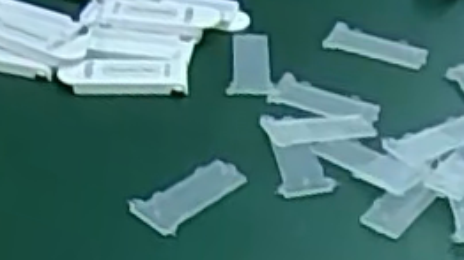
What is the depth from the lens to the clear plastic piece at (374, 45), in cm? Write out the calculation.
Opposite edges: (327, 34), (427, 58)
Real size parallel to the image plane ≈ 5.0 cm
Size in the image = √((427 - 327)² + (58 - 34)²) = 103 px
Focal length ≈ 1040 px
Distance from the camera = focal length · real size / size in the image = 1040 · 5.0 / 103 = 50.5 cm
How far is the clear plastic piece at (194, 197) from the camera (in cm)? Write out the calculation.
Opposite edges: (142, 221), (243, 174)
Real size parallel to the image plane ≈ 4.5 cm
Size in the image = √((243 - 142)² + (221 - 174)²) = 111 px
Distance from the camera = focal length · real size / size in the image = 1040 · 4.5 / 111 = 42.2 cm
